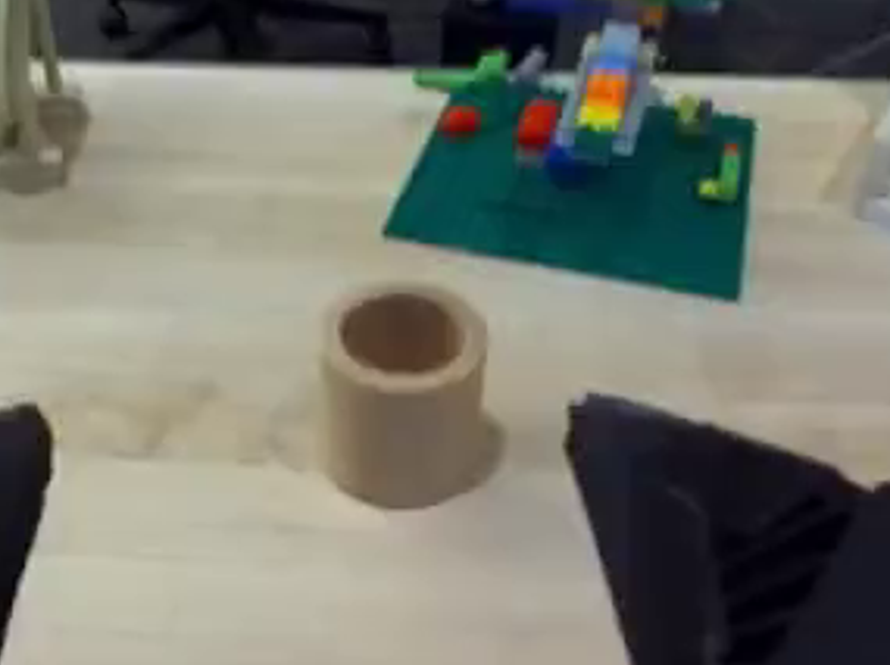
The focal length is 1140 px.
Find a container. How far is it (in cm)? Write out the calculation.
Position in the image: (404, 391)
Opposite edges: (410, 285), (410, 507)
Apparent size = 507 − 285 = 222 px
Actual size ≈ 7.9 cm
Distance from the camera = focal length × actual size ÷ apparent size = 1140 × 7.9 ÷ 222 = 40.6 cm
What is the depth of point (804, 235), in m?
0.529
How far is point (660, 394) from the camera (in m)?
0.450
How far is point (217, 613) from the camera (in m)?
0.376
